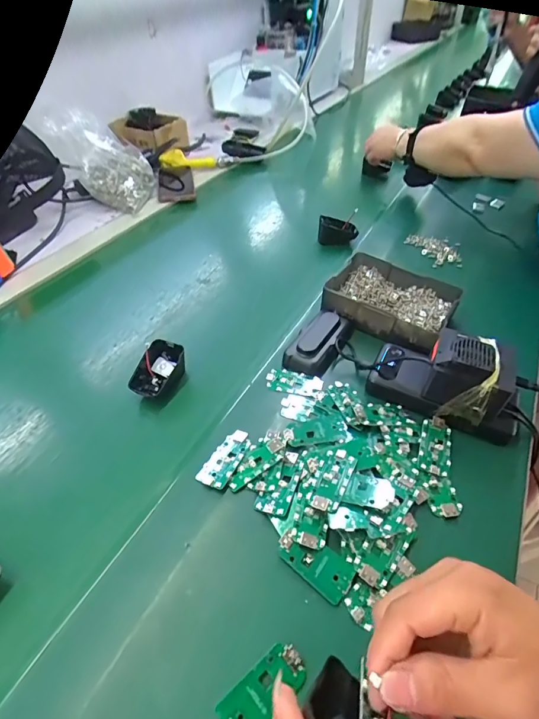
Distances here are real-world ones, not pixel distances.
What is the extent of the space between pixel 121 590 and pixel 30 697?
0.079 m

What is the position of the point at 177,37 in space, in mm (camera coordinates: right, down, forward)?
(-253, -883, 1118)

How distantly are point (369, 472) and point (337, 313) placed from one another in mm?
235

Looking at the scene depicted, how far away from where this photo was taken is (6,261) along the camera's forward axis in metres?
0.643

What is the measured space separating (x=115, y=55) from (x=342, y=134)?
0.730 meters

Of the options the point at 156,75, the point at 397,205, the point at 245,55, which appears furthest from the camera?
the point at 245,55

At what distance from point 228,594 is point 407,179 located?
85.9 centimetres

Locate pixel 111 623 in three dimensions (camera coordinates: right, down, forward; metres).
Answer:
(-0.117, 0.196, 0.302)

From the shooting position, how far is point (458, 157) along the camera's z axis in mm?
712

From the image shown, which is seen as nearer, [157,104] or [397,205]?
[397,205]

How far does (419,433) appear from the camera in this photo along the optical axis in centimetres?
42.7

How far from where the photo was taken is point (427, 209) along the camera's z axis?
0.798 metres

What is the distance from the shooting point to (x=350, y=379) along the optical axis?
500 mm

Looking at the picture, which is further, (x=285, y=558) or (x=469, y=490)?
(x=469, y=490)

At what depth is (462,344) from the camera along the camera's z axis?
411mm

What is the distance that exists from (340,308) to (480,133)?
0.389 m

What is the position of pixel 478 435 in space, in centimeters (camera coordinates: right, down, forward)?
(22.0, 7.9, 42.9)

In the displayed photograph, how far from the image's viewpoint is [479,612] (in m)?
0.199

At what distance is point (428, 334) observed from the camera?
0.486 metres

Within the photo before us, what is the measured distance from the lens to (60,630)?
0.297 meters

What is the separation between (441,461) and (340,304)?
0.231 m

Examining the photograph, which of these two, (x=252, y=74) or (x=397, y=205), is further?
(x=252, y=74)

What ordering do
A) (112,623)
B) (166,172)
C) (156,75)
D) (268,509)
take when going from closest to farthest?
(112,623) → (268,509) → (166,172) → (156,75)
